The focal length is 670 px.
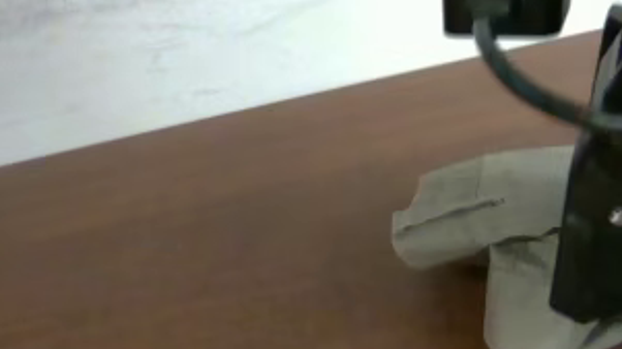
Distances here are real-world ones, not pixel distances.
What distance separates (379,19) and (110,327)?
0.359 m

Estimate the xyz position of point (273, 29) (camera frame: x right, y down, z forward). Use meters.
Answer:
(-0.033, -0.125, 0.597)

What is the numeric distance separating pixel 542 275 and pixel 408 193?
149 mm

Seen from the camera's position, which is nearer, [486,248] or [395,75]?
[486,248]

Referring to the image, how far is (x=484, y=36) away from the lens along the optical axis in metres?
0.232

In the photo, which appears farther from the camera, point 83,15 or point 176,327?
point 83,15

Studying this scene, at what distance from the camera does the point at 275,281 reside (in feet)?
1.291

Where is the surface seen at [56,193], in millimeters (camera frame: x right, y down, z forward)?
(-210, 16, 553)

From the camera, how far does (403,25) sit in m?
0.608

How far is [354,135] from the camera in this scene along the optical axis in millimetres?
537

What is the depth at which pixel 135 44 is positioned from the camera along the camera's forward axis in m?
0.589

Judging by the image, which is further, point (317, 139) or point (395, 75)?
point (395, 75)

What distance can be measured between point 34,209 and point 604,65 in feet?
1.467

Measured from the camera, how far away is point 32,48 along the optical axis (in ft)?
1.903

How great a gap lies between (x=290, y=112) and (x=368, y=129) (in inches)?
3.51

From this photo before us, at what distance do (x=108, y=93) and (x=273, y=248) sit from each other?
0.268 metres

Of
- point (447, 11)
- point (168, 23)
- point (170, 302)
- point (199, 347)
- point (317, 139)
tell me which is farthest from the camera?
point (168, 23)

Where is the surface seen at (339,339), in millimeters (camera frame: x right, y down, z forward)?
(15, 85, 341)

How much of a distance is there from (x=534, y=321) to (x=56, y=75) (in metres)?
0.465

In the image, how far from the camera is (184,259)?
434 millimetres

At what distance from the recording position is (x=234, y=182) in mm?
508

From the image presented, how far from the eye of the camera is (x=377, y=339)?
0.336m

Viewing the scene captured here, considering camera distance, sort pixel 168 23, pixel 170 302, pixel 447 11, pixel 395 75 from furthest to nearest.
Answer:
pixel 395 75
pixel 168 23
pixel 170 302
pixel 447 11
